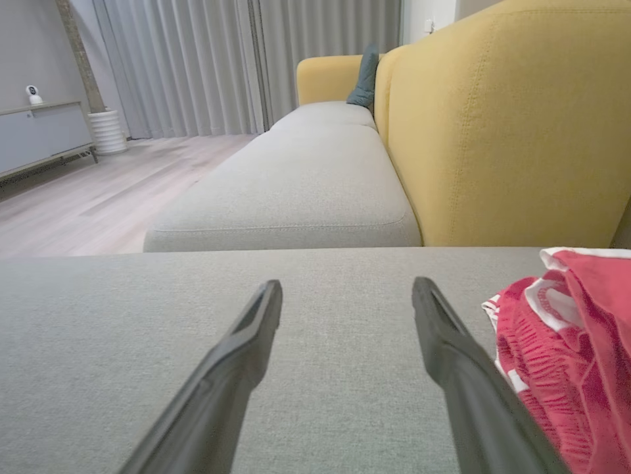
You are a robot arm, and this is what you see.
how far is the spot at 8,409 from the spot at 582,350 in real life 0.39m.
How much distance separates the camera from the spot at 8,409? 0.24m.
Compute the depth of the spot at 232,66 in camera coordinates. 3.48m.
How much farther from the viewer is the spot at 219,111 than the spot at 420,68? 2.96m.
When you look at this picture and think about how far things are from the camera, which would you say is nearer, the spot at 93,124 or the spot at 120,196? The spot at 120,196.
